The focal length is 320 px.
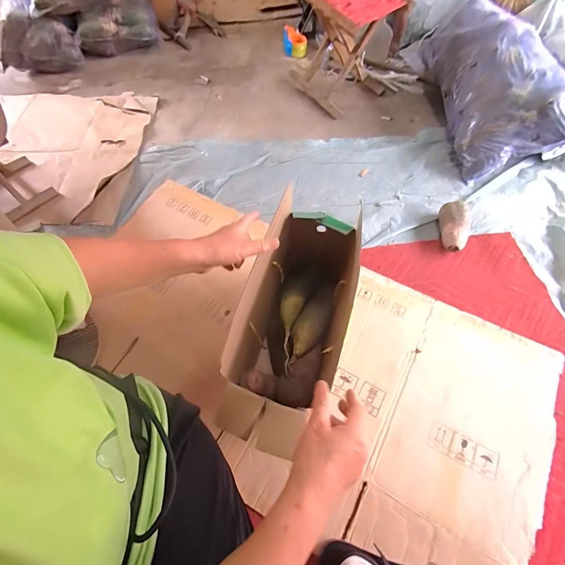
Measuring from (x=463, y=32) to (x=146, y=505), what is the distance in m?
1.570

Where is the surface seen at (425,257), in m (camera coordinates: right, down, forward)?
(0.412, -0.073, 0.925)

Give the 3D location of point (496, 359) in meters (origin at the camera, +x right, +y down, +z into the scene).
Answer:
(0.511, 0.185, 0.766)

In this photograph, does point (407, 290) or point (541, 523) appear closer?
point (541, 523)

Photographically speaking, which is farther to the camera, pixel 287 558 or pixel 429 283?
pixel 429 283

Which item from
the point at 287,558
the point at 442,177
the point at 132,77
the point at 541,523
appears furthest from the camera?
the point at 132,77

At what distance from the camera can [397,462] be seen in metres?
0.682

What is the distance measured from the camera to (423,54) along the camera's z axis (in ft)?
4.186

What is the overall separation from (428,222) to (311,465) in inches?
34.61

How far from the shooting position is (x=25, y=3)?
4.590 feet

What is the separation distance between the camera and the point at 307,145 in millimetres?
1154

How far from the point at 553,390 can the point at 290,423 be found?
654 millimetres

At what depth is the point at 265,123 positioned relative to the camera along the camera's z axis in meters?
1.261

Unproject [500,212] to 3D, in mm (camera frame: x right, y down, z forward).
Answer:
(679, -219, 1005)

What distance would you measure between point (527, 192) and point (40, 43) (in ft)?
6.572

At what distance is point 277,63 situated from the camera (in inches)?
59.20

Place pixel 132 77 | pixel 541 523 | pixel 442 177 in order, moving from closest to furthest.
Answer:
pixel 541 523
pixel 442 177
pixel 132 77

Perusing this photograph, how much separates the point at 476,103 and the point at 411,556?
4.015ft

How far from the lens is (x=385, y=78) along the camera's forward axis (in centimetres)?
135.6

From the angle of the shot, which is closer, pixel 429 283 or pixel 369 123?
pixel 429 283

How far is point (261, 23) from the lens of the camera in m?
1.701

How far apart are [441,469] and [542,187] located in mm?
951

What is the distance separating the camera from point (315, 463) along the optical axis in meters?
0.305
